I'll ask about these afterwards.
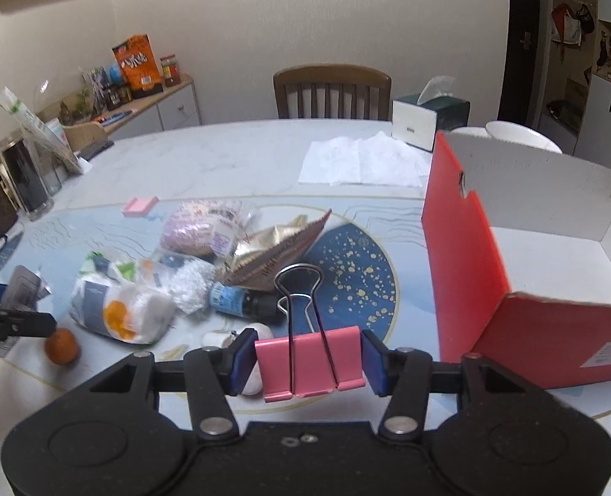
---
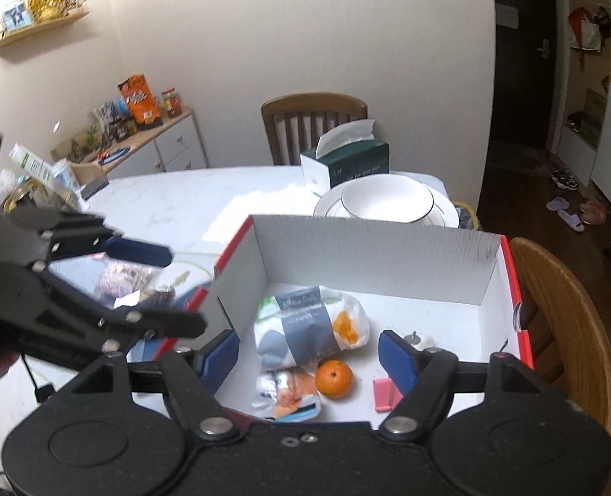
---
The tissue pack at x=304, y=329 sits 279mm from the camera.
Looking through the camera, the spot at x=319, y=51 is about 1024mm away.
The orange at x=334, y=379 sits 266mm from the camera.
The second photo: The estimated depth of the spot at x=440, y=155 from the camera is 1179mm.
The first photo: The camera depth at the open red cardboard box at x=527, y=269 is 266mm.
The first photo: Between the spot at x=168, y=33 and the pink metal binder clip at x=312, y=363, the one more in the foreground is the pink metal binder clip at x=312, y=363.
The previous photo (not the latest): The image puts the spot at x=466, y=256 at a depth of 178mm.
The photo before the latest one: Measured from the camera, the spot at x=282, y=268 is 239mm away.
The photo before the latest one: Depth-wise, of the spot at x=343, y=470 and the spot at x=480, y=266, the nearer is the spot at x=343, y=470.
